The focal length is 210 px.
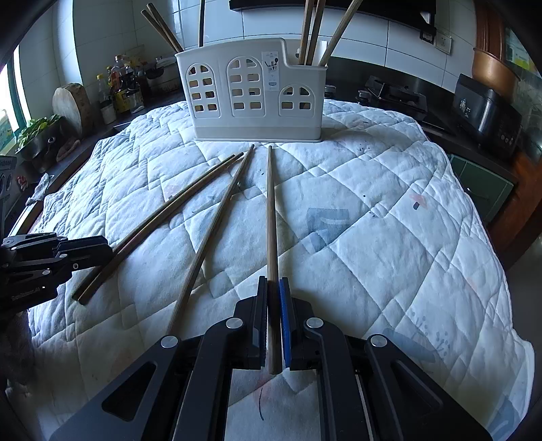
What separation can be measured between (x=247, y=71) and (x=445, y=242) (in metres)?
0.282

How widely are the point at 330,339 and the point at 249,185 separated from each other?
0.167 m

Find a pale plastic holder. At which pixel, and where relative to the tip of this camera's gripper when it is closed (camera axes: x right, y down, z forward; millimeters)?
(254, 95), offset (-20, -204, 89)

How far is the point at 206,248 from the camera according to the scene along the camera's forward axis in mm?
155

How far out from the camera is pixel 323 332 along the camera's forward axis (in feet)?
0.245

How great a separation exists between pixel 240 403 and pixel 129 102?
976mm

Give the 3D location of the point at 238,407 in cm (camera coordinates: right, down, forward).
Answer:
(-1.8, 10.0, 8.6)

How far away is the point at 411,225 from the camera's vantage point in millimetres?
163

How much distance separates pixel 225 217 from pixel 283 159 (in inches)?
4.19

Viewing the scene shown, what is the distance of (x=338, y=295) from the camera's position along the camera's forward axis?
0.423ft

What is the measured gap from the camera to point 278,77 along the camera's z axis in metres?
0.197

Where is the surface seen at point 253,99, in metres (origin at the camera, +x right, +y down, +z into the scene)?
(-0.021, -0.163, 0.223)

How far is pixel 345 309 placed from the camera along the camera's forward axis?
12.3 centimetres

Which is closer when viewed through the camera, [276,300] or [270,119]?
[276,300]

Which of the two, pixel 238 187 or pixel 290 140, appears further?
pixel 290 140

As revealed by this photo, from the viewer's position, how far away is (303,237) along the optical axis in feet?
0.530

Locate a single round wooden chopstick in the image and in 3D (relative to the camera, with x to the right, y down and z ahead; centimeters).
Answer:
(271, 217), at (0.1, -1.1, 16.7)

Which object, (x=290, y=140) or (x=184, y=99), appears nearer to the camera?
(x=290, y=140)

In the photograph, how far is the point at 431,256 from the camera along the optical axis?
141 mm

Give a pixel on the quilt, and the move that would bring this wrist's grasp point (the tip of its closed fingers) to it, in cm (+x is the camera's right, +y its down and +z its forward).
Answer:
(390, 210), offset (11.4, -5.6, 4.7)
